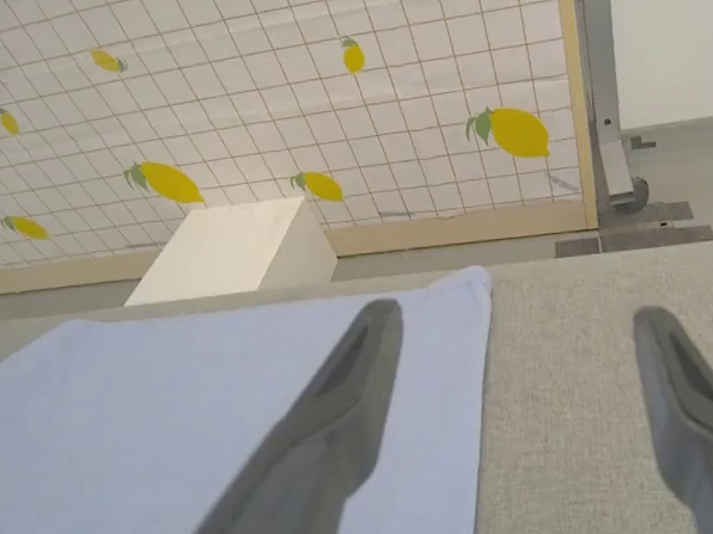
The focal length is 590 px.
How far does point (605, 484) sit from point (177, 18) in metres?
0.834

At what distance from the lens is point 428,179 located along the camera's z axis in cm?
95.0

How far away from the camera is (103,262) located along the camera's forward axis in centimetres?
128.8

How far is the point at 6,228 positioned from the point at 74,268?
134 mm

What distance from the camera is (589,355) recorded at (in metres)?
0.328

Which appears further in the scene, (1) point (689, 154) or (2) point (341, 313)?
(1) point (689, 154)

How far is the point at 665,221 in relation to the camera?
886 millimetres

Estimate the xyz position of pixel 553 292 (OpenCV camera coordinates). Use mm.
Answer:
(132, 17, 380)

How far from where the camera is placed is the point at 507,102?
2.693 feet

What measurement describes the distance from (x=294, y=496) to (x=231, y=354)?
37.5 cm

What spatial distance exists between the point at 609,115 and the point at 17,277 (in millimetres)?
1227

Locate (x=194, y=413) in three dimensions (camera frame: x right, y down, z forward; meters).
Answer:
(-0.098, 0.093, 0.407)

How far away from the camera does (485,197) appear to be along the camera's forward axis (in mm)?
944

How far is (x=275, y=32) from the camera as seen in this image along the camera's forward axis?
0.851 m

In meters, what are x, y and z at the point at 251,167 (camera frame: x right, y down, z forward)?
(-0.161, -0.163, 1.026)

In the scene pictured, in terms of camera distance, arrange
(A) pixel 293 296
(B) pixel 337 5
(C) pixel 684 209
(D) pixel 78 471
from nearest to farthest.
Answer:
1. (D) pixel 78 471
2. (A) pixel 293 296
3. (B) pixel 337 5
4. (C) pixel 684 209

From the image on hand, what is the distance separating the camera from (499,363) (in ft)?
1.147

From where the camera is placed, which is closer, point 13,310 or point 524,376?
point 524,376

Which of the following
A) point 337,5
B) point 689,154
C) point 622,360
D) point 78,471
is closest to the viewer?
point 622,360

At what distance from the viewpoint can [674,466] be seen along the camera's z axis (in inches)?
3.08

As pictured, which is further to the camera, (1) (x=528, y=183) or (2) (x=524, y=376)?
(1) (x=528, y=183)

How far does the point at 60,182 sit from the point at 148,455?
889mm

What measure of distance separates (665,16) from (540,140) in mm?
295
